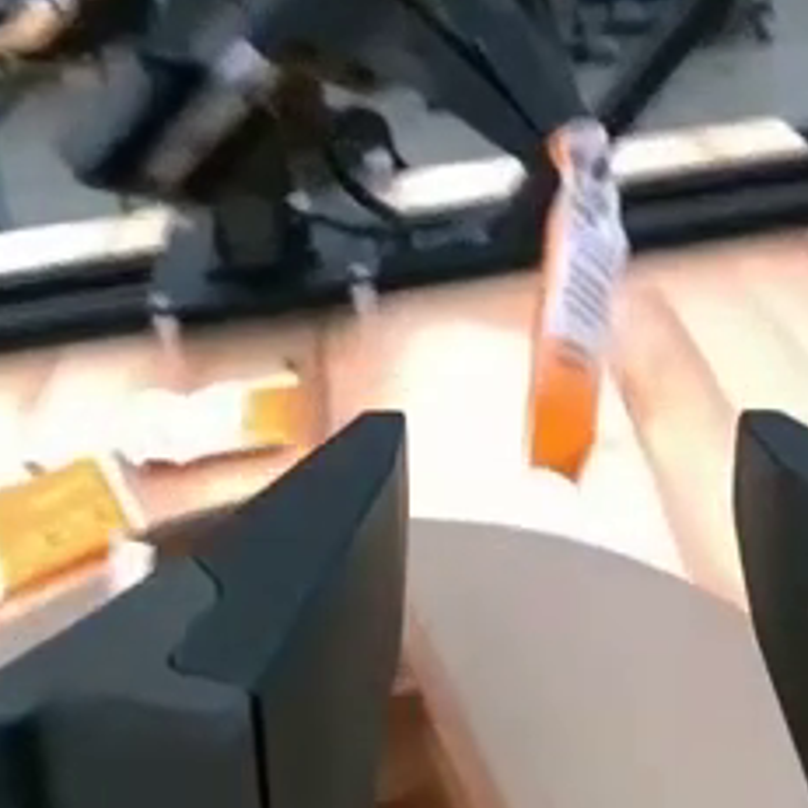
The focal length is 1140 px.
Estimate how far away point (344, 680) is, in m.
0.076
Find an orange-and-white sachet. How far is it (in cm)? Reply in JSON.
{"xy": [585, 243], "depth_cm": 22.8}
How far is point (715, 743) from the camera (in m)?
0.336
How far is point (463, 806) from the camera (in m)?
0.274
